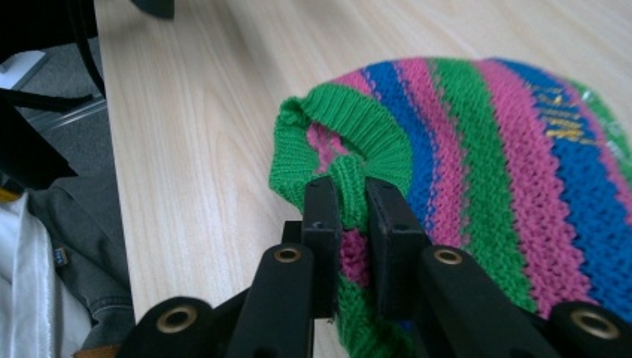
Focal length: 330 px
As far as I can tell, the point at <261, 111> is 8 in from the camera.
Comparing the point at <500, 69> and the point at <579, 143>, the smaller distance from the camera belongs to the point at <579, 143>.
In camera coordinates, the point at <315, 39> has a depth of 9 in.
Looking through the camera, the point at <389, 117> is about 5 in away.
